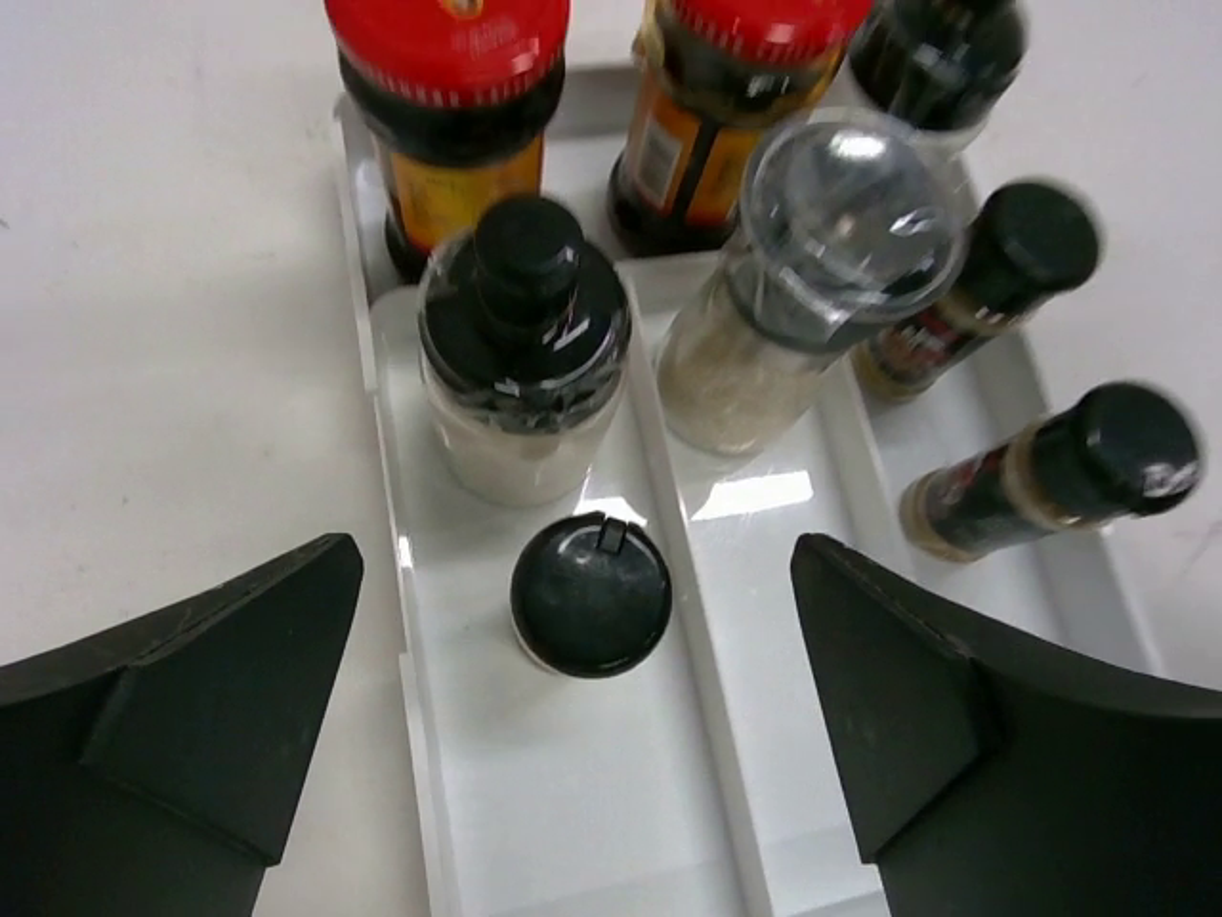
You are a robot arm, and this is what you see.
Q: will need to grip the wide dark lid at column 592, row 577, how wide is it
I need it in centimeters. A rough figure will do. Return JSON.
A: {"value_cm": 4}
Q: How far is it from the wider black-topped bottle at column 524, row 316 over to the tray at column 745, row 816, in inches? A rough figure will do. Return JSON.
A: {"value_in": 7}
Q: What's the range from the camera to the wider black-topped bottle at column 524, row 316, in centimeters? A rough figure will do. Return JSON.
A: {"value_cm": 18}
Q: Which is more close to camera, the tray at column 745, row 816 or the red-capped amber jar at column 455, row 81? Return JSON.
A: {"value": "red-capped amber jar"}
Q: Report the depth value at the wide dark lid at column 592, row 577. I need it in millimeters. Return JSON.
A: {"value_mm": 185}
